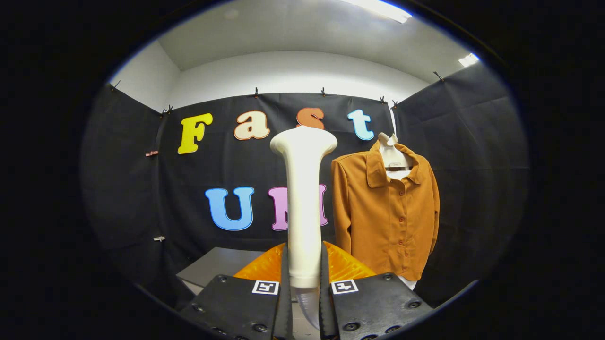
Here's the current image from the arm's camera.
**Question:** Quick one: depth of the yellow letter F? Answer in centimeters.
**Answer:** 84.1 cm

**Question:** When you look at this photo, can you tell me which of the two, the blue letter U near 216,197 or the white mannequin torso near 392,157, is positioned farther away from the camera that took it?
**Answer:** the blue letter U

